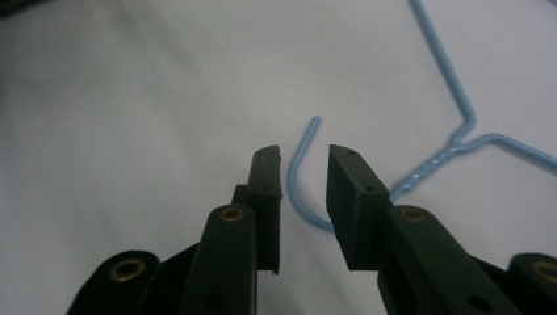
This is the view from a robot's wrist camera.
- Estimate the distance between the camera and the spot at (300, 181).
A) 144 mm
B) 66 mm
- A
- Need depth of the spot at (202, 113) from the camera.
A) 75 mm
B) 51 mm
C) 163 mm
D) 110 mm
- C
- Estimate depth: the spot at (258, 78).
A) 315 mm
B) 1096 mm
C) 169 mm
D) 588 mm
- C
